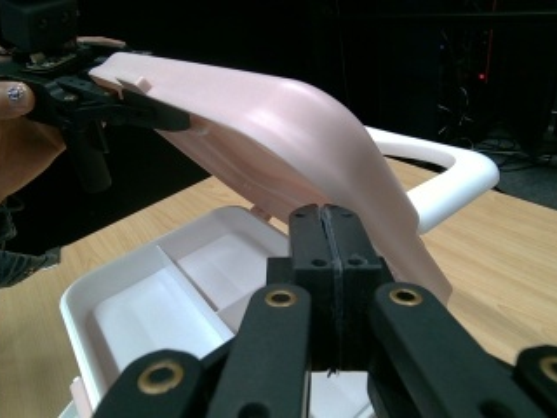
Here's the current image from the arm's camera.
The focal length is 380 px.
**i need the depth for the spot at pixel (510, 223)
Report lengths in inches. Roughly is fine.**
About 18 inches.

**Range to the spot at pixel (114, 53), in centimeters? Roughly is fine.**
About 29 centimeters.

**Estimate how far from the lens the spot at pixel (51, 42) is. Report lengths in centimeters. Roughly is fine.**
About 26 centimeters.

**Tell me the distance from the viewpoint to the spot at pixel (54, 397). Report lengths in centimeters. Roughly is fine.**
About 36 centimeters.

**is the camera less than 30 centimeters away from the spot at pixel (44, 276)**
No.

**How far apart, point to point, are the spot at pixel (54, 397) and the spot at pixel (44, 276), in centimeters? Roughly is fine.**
About 22 centimeters.

